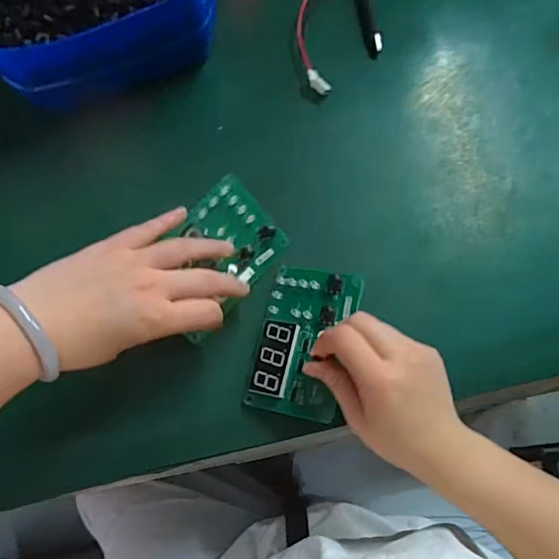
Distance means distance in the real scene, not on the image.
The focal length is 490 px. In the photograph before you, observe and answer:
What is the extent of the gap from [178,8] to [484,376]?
1.251 ft

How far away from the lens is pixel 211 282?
0.369m

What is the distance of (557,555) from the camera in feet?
0.974

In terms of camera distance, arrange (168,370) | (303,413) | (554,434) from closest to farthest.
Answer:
1. (303,413)
2. (168,370)
3. (554,434)

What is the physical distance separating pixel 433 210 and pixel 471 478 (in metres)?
0.237

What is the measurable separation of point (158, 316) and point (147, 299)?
13 millimetres

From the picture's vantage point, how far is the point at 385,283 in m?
0.441

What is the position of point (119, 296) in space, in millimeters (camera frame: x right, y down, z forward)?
(-101, 15, 316)

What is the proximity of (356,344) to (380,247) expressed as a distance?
15.4 cm

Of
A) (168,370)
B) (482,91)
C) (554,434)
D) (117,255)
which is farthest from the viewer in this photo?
(554,434)

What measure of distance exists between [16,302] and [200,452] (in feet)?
0.612

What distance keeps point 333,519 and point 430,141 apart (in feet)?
1.232

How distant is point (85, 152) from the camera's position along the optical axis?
1.906 feet

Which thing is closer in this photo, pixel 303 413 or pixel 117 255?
pixel 117 255

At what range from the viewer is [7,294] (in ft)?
0.970

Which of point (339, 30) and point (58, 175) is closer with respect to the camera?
point (339, 30)

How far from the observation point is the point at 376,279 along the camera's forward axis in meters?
0.444

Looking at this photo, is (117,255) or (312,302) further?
(312,302)

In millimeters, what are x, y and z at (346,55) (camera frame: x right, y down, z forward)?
(67, -207, 514)

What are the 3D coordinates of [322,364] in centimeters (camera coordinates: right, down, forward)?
(3.2, 6.6, 34.9)

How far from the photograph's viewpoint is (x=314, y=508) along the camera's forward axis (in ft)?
1.564

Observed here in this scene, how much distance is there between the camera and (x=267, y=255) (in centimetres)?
42.6

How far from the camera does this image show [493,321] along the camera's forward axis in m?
0.399
